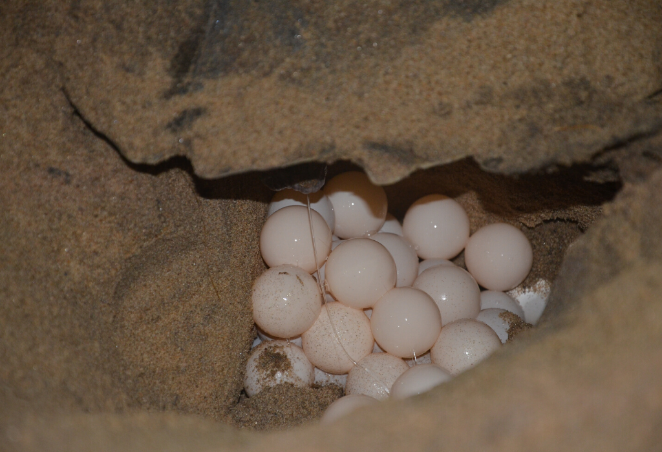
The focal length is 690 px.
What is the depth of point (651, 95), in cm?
36.2
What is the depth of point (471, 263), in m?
0.478
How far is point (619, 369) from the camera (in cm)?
29.9
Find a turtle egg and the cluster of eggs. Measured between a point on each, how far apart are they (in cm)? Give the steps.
Turtle egg: at (285, 301), depth ≈ 42.0 cm
Cluster of eggs: at (379, 292), depth ≈ 43.3 cm
Difference across the image ≈ 5.8 cm
Depth difference = 43.3 - 42.0 = 1.3 cm
Total distance = √(difference across the image² + depth difference²) = √(5.8² + 1.3²) = 5.9 cm
